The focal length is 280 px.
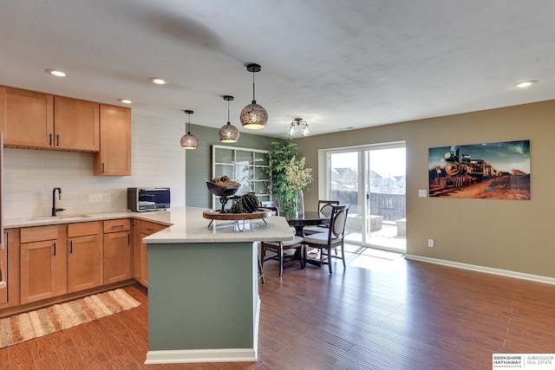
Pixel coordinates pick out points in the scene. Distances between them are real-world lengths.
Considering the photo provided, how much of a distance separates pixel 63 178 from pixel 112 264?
1.28 m

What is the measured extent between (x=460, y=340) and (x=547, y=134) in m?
3.01

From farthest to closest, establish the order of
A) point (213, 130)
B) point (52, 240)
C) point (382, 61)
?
point (213, 130) → point (52, 240) → point (382, 61)

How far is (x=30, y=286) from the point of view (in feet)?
9.41

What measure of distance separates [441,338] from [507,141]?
117 inches

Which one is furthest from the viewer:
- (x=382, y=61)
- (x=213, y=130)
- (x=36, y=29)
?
(x=213, y=130)

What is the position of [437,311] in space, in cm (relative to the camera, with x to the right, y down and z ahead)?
(161, 128, 280)

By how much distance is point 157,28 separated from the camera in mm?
1861

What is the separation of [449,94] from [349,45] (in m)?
1.86

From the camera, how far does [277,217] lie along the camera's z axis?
2.94 m

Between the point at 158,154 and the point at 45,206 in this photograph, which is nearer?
the point at 45,206

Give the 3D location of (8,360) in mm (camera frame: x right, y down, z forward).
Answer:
(-2008, 1313, 2070)

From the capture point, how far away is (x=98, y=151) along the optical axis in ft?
11.7

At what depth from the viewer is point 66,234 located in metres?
3.08

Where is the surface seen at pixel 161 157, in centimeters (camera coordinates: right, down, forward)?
(-185, -44, 443)

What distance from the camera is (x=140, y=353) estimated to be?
2.15 metres

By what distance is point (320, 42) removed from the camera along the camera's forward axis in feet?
6.82

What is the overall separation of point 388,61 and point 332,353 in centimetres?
243

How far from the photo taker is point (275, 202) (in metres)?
4.71

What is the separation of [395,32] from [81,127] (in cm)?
357

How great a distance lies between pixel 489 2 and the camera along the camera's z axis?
1601 millimetres

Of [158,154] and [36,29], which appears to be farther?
[158,154]

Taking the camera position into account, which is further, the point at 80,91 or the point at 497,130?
the point at 497,130
